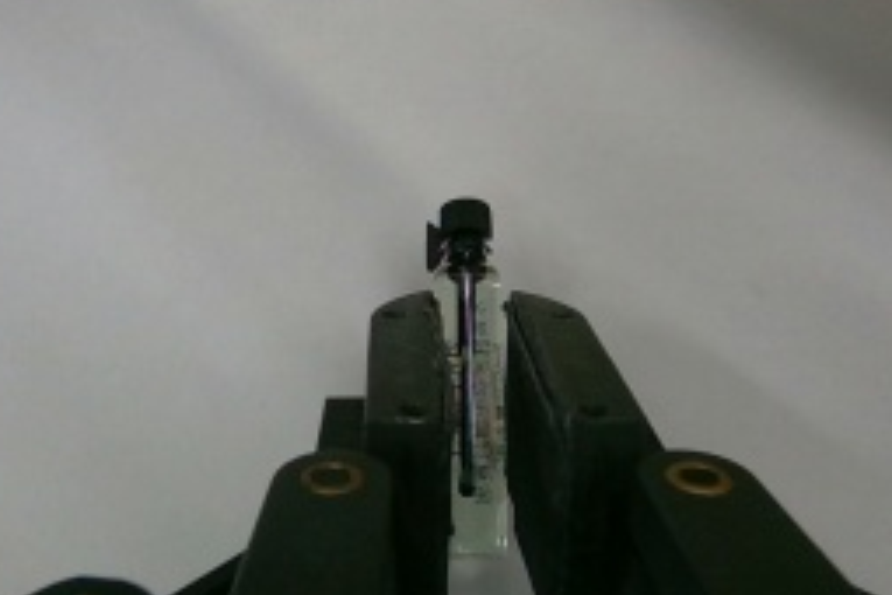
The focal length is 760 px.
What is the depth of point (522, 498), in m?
0.087
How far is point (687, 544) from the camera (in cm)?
6.1
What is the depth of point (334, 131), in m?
0.144
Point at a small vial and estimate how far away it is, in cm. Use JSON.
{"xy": [456, 243], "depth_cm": 9.3}
